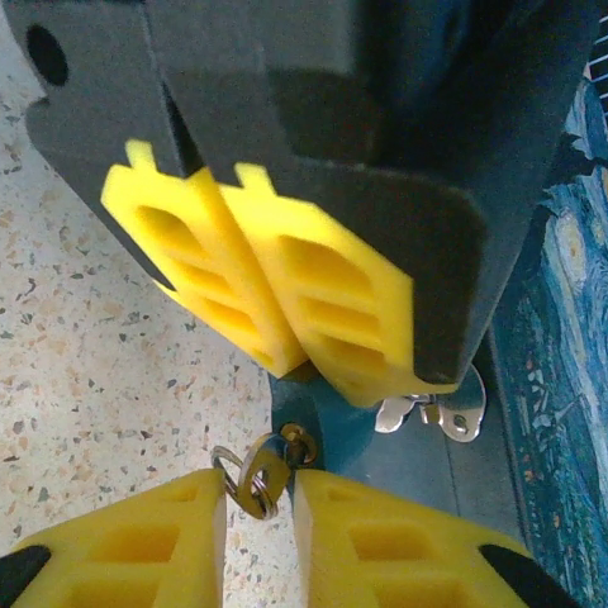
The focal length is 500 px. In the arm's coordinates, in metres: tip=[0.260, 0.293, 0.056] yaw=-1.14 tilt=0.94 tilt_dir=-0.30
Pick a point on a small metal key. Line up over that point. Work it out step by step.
Small metal key: pixel (261, 471)
Going straight down, the gripper lands at: (261, 493)
Error right in the picture ≈ -0.004 m
Error up in the picture ≈ 0.005 m
Picture right, in the arm's axes = (cos(yaw), sin(yaw)) = (cos(-1.14), sin(-1.14)) = (0.418, -0.909)
Picture up, in the arm's axes = (-sin(yaw), cos(yaw)) = (0.909, 0.418)
Move = error right × picture right + error up × picture up = -0.004 × (0.418, -0.909) + 0.005 × (0.909, 0.418) = (0.003, 0.006) m
Target = tip + move = (0.260, 0.293) + (0.003, 0.006) = (0.263, 0.299) m
Length of the move = √(0.003² + 0.006²) = 0.007 m
Lined up already (within 0.02 m)? 0.007 < 0.02, so yes
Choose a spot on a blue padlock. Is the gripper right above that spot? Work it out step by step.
Blue padlock: pixel (335, 423)
Going straight down, the gripper lands at: (261, 493)
Error right in the picture ≈ 0.005 m
Error up in the picture ≈ 0.013 m
Picture right, in the arm's axes = (cos(yaw), sin(yaw)) = (cos(-1.14), sin(-1.14)) = (0.418, -0.909)
Picture up, in the arm's axes = (-sin(yaw), cos(yaw)) = (0.909, 0.418)
Move = error right × picture right + error up × picture up = 0.005 × (0.418, -0.909) + 0.013 × (0.909, 0.418) = (0.014, 0.001) m
Target = tip + move = (0.260, 0.293) + (0.014, 0.001) = (0.274, 0.294) m
Length of the move = √(0.014² + 0.001²) = 0.014 m
Lined up (within 0.02 m)? 0.014 < 0.02, so yes
